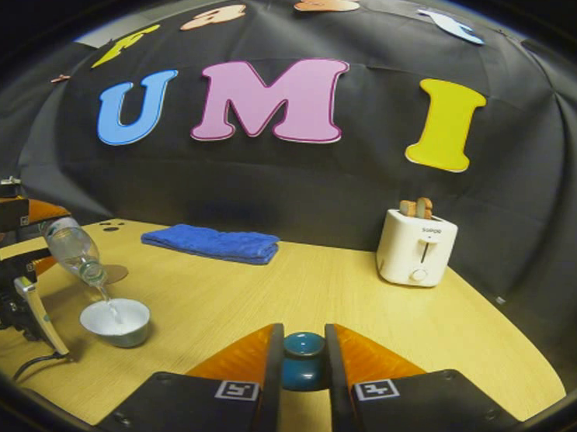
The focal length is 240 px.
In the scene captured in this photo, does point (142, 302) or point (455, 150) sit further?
point (455, 150)

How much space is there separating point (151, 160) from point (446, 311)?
33.11 inches

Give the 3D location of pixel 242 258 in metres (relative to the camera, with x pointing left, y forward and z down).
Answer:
(0.094, 0.466, 0.096)

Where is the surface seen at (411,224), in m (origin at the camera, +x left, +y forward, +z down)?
(-0.210, 0.363, 0.010)

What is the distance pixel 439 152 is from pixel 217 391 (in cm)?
61.9

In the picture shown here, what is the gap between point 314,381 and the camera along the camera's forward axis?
90mm

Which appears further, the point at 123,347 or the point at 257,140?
the point at 257,140

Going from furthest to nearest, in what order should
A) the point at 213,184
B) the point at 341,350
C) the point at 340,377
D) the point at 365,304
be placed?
the point at 213,184 → the point at 365,304 → the point at 341,350 → the point at 340,377

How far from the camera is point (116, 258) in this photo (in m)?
0.404

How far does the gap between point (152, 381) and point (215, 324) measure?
21.9 cm

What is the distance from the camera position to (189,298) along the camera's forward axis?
30.3 centimetres

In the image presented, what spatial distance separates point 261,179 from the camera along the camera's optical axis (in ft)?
1.896

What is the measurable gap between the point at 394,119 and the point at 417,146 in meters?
0.094

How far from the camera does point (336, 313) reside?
296 millimetres

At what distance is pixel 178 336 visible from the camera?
0.703 ft

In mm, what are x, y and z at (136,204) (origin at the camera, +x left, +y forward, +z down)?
(526, 679, -70)

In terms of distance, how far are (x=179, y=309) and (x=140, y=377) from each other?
0.145 m

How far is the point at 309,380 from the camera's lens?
0.297 feet

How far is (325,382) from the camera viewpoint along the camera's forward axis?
0.292 feet

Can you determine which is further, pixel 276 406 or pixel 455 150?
pixel 455 150

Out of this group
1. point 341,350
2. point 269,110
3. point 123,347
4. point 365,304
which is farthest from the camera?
point 269,110

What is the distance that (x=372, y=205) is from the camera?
1.811 ft

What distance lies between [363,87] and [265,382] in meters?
0.591
